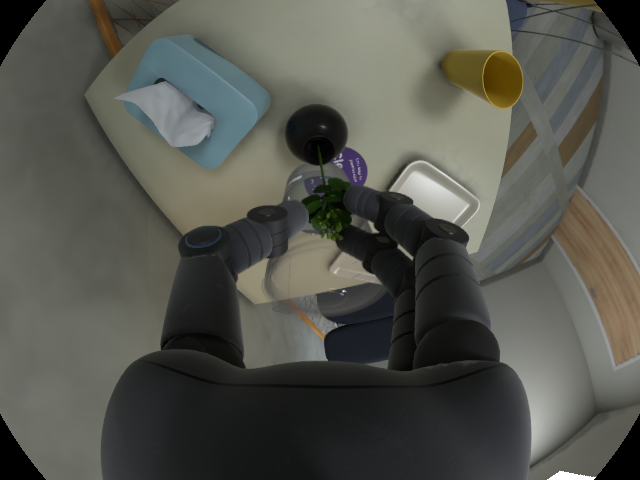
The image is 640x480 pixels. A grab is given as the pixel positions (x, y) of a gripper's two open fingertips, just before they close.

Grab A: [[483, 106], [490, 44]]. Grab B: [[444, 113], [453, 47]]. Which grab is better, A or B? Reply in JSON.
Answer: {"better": "A", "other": "misses"}

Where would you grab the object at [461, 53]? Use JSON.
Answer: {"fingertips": [[483, 107], [490, 42]]}

